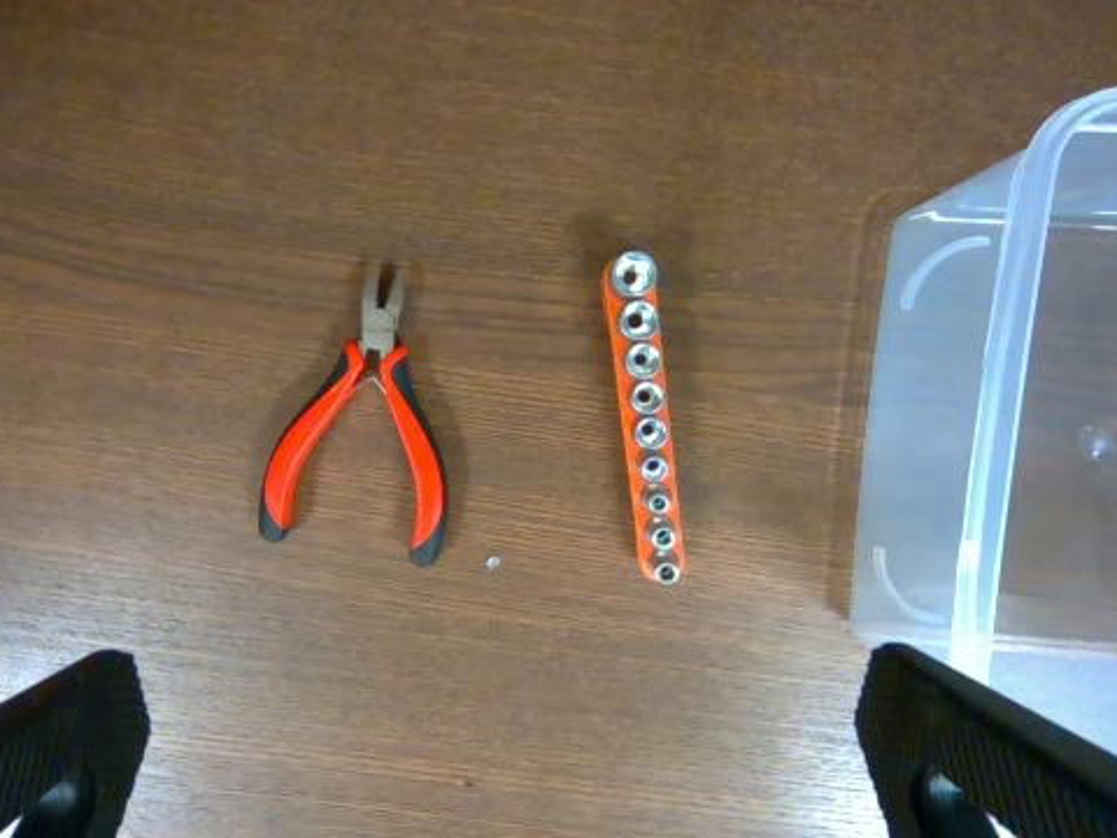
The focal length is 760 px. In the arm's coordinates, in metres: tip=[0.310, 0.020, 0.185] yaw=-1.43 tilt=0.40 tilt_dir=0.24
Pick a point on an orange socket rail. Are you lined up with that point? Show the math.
Orange socket rail: at (631, 299)
Going straight down, the gripper lands at: (524, 478)
Offset right in the picture ≈ 0.038 m
Offset up in the picture ≈ 0.066 m
Picture right, in the arm's axes = (cos(yaw), sin(yaw)) = (cos(-1.43), sin(-1.43)) = (0.140, -0.990)
Picture up, in the arm's axes = (-sin(yaw), cos(yaw)) = (0.990, 0.140)
Move = offset right × picture right + offset up × picture up = 0.038 × (0.140, -0.990) + 0.066 × (0.990, 0.140) = (0.071, -0.028) m
Goal = tip + move = (0.310, 0.020) + (0.071, -0.028) = (0.381, -0.008) m
Distance to move = √(0.071² + (-0.028)²) = 0.076 m
Lined up (within 0.02 m)? 0.076 ≥ 0.02, so no
